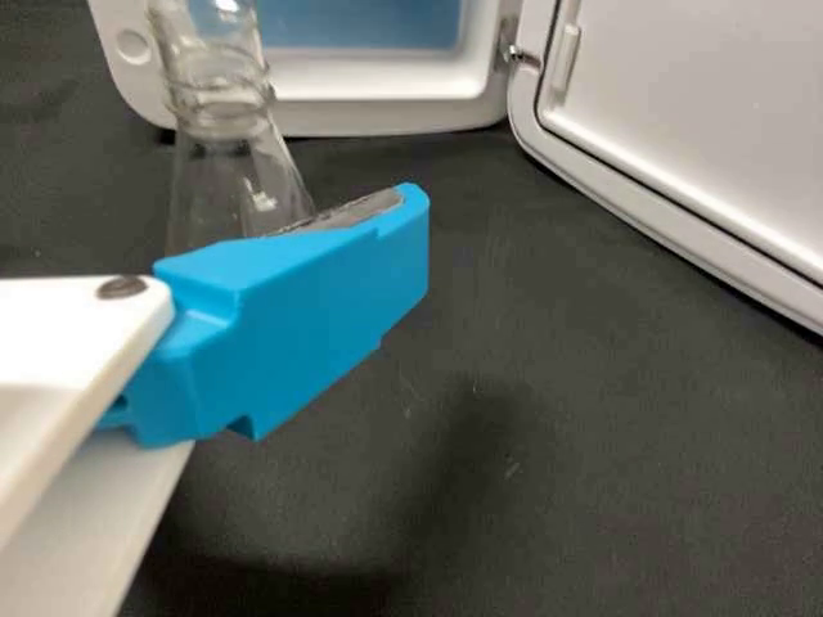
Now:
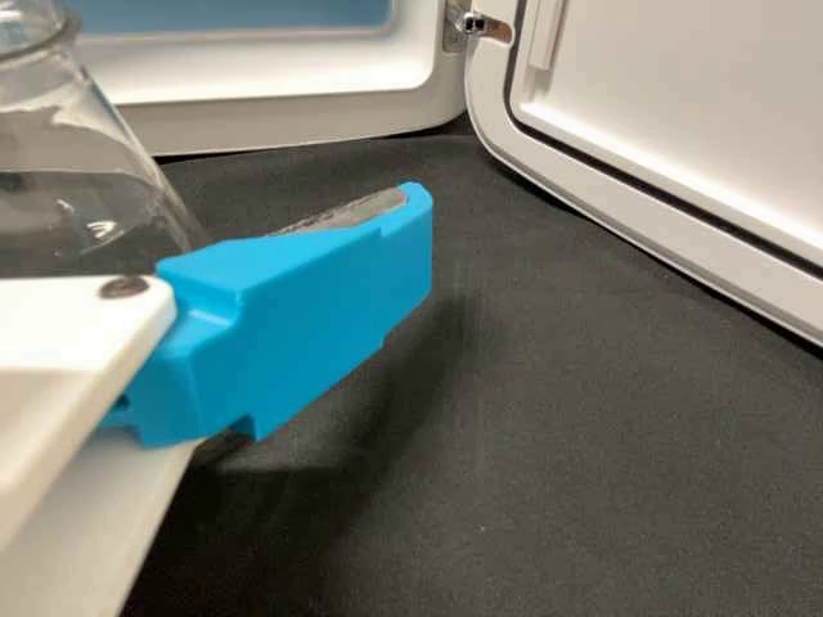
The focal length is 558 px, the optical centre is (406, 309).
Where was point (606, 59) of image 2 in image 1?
[603, 86]
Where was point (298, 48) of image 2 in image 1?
[389, 64]
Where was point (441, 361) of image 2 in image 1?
[476, 275]
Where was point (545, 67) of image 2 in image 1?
[562, 87]
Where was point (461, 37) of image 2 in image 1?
[507, 65]
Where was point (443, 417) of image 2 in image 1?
[474, 304]
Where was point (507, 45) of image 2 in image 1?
[537, 73]
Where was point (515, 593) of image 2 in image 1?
[507, 387]
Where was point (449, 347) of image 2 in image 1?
[482, 268]
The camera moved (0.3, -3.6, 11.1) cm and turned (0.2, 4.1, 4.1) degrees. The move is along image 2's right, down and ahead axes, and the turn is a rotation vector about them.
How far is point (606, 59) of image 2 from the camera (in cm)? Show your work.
In image 1: (603, 86)
Lens distortion: small
Without the rotation = (603, 86) rotated by (-0.2, -4.1, -4.1) degrees = (543, 81)
Disparity in x = 543 - 606 = -63 px
Pixels from centre = 543 - 406 = 137 px
Depth = (focal length × move right - pixels from centre × move ahead) / disparity = (558 × 0.3 - 137 × 11.1) / (-63) = (167.4 - 1520.7) / (-63) = -1353.3 / (-63) = 21.5 cm
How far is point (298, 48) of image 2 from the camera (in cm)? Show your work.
In image 1: (389, 64)
Lens distortion: small
Without the rotation = (389, 64) rotated by (-0.2, -4.1, -4.1) degrees = (331, 68)
Disparity in x = 331 - 298 = 33 px
Pixels from centre = 331 - 406 = -75 px
Depth = (focal length × move right - pixels from centre × move ahead) / disparity = (558 × 0.3 - (-75) × 11.1) / 33 = (167.4 - (-832.5)) / 33 = 999.9 / 33 = 30.3 cm
